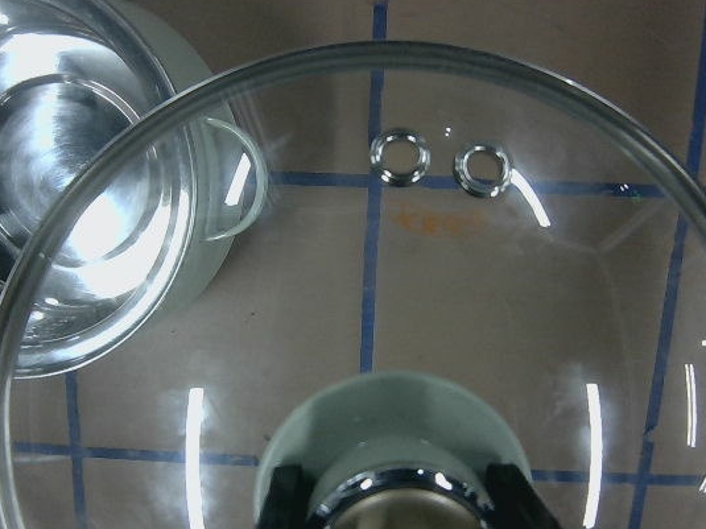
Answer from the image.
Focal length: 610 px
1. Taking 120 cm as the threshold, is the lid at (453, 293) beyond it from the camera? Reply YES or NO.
NO
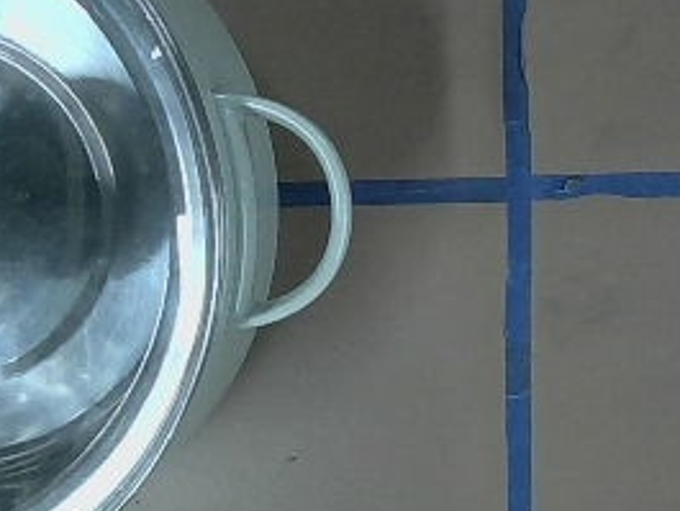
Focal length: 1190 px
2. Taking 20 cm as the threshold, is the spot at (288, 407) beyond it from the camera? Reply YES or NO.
YES
